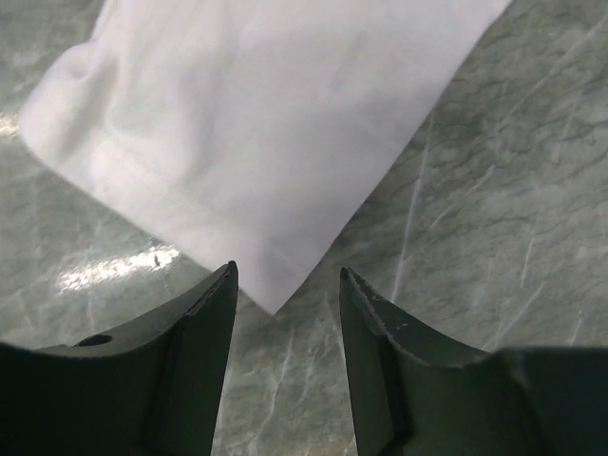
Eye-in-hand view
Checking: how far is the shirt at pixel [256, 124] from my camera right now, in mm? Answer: 169 millimetres.
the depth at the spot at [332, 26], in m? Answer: 0.163 metres.
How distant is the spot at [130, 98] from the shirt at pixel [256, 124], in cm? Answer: 5.3 centimetres.
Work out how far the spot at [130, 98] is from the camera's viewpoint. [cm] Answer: 14.7 centimetres.
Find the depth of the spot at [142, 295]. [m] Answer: 0.183 metres.
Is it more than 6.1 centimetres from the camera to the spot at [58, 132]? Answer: Yes.
